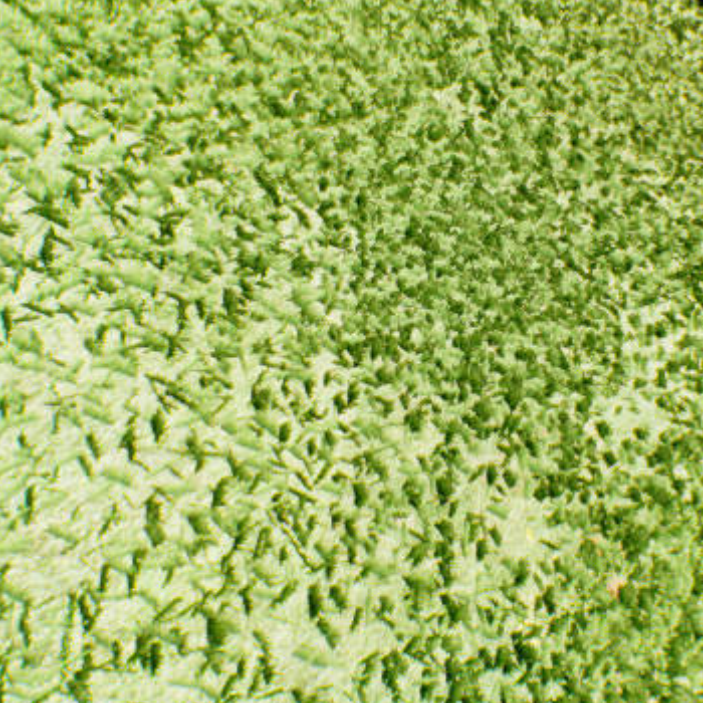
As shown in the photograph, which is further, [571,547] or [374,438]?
[571,547]

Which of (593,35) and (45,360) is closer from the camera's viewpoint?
(45,360)

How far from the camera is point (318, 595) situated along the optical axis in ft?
8.23

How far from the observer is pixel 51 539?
2286 millimetres

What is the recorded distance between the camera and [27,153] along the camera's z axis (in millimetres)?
2777

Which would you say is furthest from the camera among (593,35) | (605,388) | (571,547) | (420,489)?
(593,35)

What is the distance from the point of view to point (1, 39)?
9.44 feet

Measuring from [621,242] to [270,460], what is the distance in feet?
10.9

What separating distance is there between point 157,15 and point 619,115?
427cm

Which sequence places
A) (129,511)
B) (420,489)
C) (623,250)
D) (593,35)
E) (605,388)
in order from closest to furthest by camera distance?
(129,511) → (420,489) → (605,388) → (623,250) → (593,35)

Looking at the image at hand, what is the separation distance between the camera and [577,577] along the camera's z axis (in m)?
3.04

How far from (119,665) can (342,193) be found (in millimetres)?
2259

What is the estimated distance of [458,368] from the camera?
10.7 feet

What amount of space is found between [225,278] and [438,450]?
1.24 meters

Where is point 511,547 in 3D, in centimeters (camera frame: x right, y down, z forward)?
(76, 90, 305)

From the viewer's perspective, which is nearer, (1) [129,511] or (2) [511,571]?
(1) [129,511]

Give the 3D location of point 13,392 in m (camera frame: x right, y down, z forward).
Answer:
(-1.07, 0.11, 2.34)

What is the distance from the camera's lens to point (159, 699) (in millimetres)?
2239

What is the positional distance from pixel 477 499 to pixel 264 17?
2967 millimetres

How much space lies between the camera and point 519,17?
18.2ft

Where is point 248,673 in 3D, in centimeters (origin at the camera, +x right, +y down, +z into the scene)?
(-31, 104, 237)

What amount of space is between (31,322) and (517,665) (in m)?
2.31

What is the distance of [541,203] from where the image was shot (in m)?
4.28
